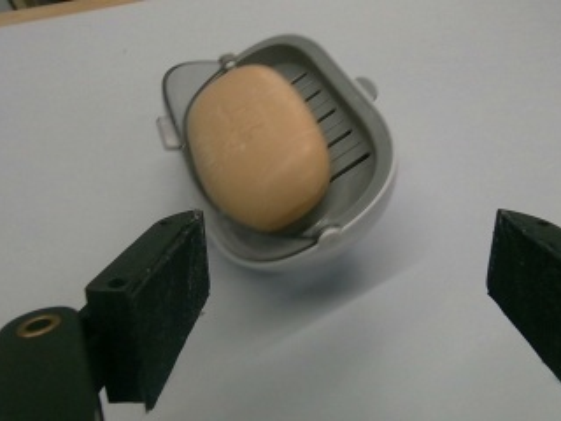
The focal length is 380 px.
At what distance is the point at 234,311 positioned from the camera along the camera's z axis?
0.572ft

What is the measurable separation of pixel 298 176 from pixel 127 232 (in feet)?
0.338

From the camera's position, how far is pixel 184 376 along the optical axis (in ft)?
0.518

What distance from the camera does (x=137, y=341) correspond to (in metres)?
0.069

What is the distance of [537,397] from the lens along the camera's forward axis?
5.79 inches

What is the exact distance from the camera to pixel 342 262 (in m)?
0.188

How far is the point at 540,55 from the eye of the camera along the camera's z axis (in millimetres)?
303

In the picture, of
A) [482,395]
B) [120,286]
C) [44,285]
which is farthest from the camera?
[44,285]

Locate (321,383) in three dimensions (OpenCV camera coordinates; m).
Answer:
(0.017, 0.071, 0.154)

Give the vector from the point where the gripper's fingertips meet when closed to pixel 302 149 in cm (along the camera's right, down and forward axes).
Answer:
(-0.9, -3.2, 4.0)

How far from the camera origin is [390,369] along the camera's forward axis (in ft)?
0.513

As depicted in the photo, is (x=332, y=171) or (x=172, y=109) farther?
(x=172, y=109)

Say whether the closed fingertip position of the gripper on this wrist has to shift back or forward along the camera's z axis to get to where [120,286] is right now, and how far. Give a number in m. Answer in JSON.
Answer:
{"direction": "back", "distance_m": 0.041}

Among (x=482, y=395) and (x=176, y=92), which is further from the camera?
(x=176, y=92)

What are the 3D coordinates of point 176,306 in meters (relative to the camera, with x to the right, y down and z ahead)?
(-0.022, 0.021, 0.084)

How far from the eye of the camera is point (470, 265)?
0.607 ft

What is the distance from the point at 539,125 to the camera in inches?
9.82

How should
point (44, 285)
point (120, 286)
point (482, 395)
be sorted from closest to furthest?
point (120, 286), point (482, 395), point (44, 285)

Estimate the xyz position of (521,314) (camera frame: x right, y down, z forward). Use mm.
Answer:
(55, 24, 83)

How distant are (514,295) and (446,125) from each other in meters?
0.192

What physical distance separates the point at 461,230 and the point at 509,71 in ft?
0.572

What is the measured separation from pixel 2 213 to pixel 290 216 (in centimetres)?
16.0

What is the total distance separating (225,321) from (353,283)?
2.44 inches

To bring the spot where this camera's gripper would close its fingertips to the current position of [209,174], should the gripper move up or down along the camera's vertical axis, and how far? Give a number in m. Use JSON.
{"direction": "up", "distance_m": 0.023}

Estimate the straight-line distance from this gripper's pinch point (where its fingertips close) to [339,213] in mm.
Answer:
51

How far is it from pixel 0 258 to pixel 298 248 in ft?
0.493
